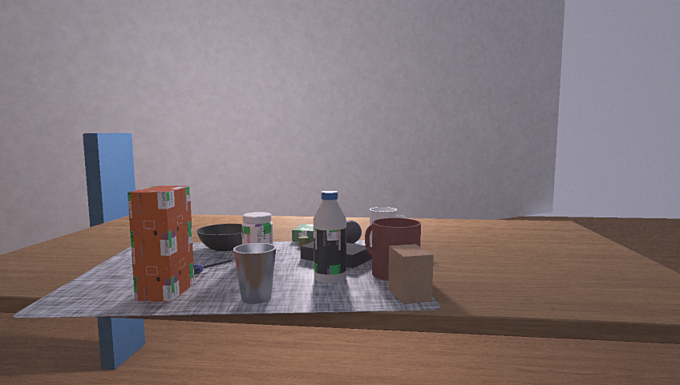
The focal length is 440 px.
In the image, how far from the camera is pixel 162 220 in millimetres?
687

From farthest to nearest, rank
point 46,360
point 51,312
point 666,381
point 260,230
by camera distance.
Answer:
point 46,360 → point 666,381 → point 260,230 → point 51,312

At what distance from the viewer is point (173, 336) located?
2136 millimetres

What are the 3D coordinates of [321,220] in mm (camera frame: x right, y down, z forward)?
(-33, 49, 781)

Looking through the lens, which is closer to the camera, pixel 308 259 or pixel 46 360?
pixel 308 259

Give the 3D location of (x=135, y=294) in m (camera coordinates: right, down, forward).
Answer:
(-0.327, 0.163, 0.708)

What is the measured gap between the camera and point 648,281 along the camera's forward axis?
31.17 inches

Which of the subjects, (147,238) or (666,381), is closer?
(147,238)

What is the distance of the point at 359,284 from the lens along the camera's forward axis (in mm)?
784

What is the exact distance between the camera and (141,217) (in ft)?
2.26

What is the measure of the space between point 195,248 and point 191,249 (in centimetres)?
27.6

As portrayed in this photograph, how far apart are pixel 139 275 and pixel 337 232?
1.080 ft

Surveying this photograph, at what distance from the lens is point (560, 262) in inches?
35.90

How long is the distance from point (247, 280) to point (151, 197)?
195 mm

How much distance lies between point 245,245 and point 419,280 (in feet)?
0.94

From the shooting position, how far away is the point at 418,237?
0.81m

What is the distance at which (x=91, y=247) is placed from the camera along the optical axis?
105.3cm
